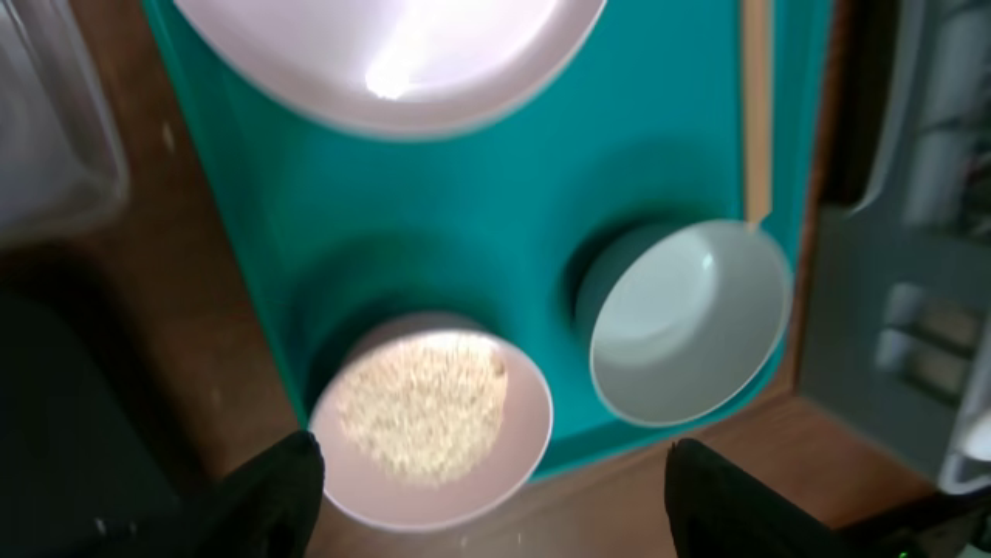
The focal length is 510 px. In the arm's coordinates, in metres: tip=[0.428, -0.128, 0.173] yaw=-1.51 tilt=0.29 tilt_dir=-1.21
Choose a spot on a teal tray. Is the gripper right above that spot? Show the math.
Teal tray: pixel (383, 230)
Where the gripper would land: (398, 226)
Error right in the picture ≈ -0.007 m
Error up in the picture ≈ -0.002 m
Picture right, in the arm's axes = (cos(yaw), sin(yaw)) = (cos(-1.51), sin(-1.51)) = (0.061, -0.998)
Picture up, in the arm's axes = (-sin(yaw), cos(yaw)) = (0.998, 0.061)
Move = error right × picture right + error up × picture up = -0.007 × (0.061, -0.998) + (-0.002) × (0.998, 0.061) = (-0.002, 0.007) m
New position = tip + move = (0.428, -0.128) + (-0.002, 0.007) = (0.426, -0.121) m
Distance to move = √((-0.002)² + 0.007²) = 0.007 m
Lined up (within 0.02 m)? 0.007 < 0.02, so yes
